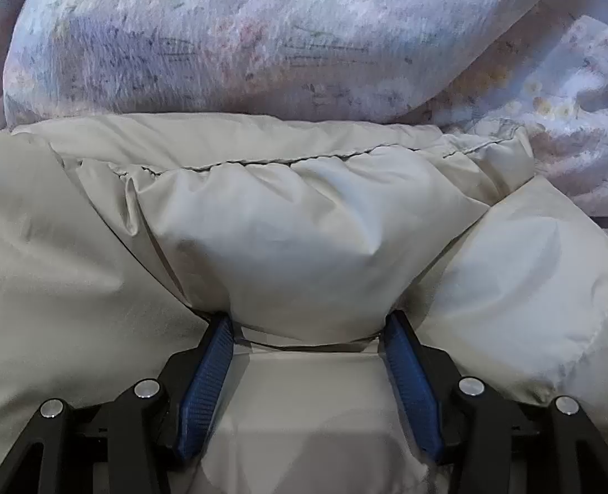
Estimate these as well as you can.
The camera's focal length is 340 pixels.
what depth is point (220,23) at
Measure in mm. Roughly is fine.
115 mm.

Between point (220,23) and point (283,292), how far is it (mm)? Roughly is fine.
108 mm.

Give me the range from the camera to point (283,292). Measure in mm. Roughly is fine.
107 mm.

